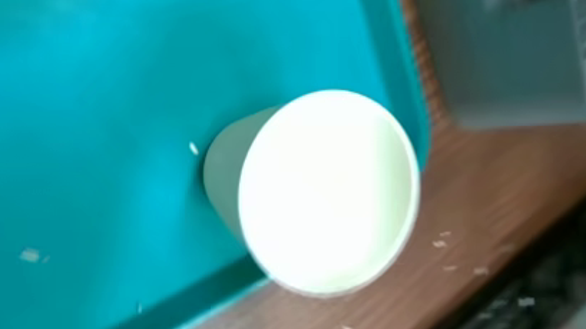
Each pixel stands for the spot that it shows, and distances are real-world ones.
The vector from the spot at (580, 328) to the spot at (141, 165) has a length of 36.9 cm.
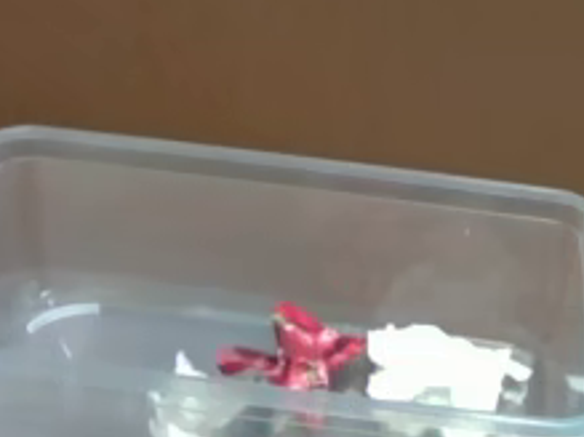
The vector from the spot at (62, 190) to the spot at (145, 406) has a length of 20.3 cm.
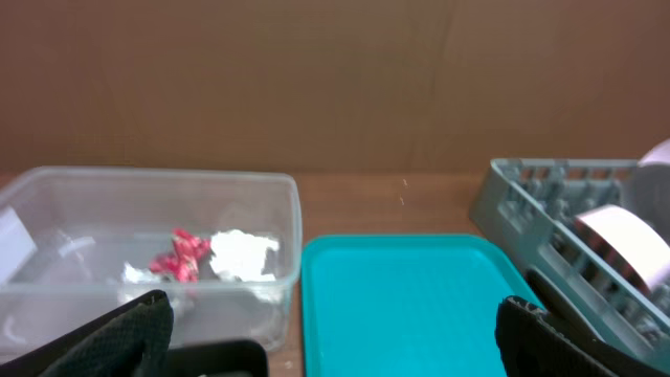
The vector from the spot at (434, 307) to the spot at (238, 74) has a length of 45.5 cm.
